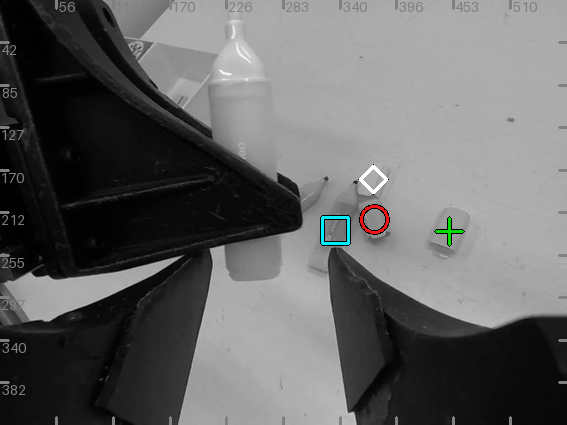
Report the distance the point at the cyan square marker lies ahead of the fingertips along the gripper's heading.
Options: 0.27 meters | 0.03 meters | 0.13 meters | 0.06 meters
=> 0.13 meters
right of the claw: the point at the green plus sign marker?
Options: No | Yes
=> Yes
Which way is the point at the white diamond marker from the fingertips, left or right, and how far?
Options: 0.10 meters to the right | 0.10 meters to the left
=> 0.10 meters to the right
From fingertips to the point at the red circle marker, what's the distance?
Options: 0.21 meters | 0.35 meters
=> 0.21 meters
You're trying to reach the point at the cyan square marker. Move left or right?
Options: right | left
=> right
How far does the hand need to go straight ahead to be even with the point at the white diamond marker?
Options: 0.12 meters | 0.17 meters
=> 0.17 meters
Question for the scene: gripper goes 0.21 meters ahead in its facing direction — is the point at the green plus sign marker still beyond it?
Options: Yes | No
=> No
